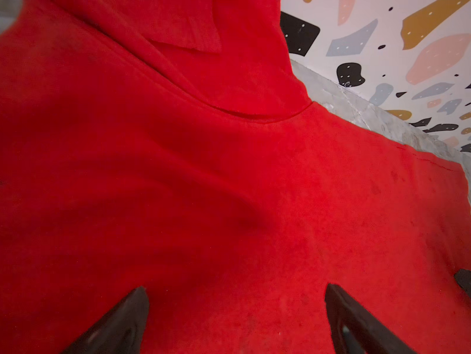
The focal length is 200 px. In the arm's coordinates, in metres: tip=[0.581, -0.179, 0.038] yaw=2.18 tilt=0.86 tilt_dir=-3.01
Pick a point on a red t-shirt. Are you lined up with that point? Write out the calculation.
Red t-shirt: pixel (32, 214)
Where the gripper would land if lowered vertically: (218, 292)
Gap right in the image ≈ -0.082 m
Gap up in the image ≈ 0.036 m
Image right, in the arm's axes = (cos(yaw), sin(yaw)) = (cos(2.18), sin(2.18)) = (-0.572, 0.820)
Image up, in the arm's axes = (-sin(yaw), cos(yaw)) = (-0.820, -0.572)
Move = gap right · image right + gap up · image up = -0.082 · (-0.572, 0.820) + 0.036 · (-0.820, -0.572) = (0.017, -0.088) m
New position = tip + move = (0.581, -0.179) + (0.017, -0.088) = (0.598, -0.267) m
Distance to move = √(0.017² + (-0.088)²) = 0.090 m
Lined up (within 0.02 m)? 0.090 ≥ 0.02, so no
